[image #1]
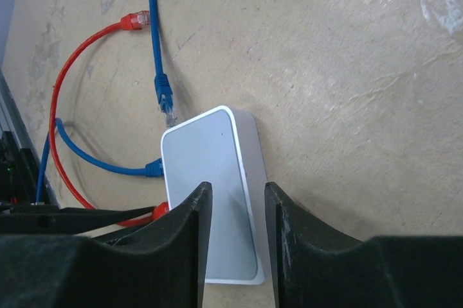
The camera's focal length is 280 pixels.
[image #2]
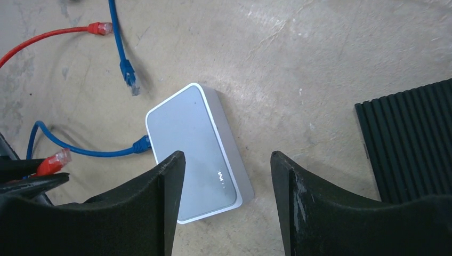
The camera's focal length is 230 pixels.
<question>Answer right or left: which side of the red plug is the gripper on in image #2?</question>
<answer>Right.</answer>
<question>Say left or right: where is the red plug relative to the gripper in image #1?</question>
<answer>Left.</answer>
